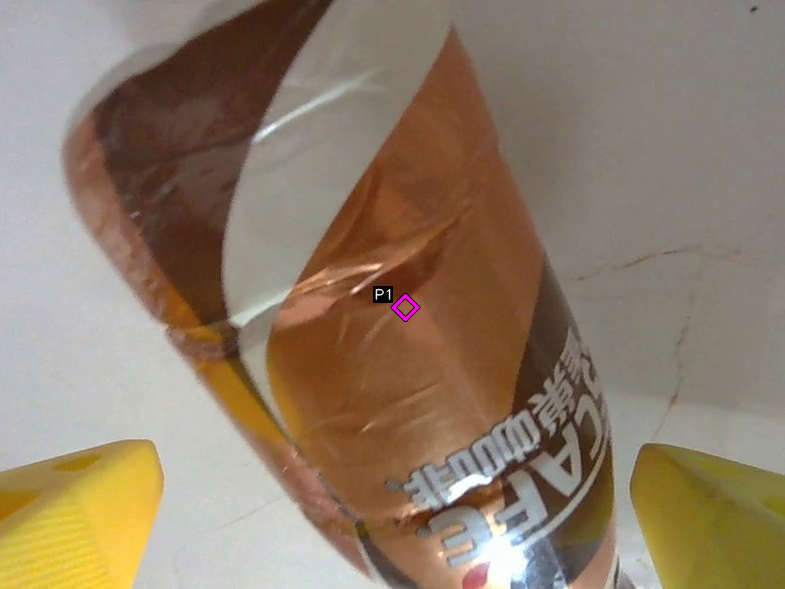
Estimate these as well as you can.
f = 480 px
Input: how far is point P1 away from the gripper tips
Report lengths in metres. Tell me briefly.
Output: Distance from the claw tips to point P1 is estimated at 0.045m.
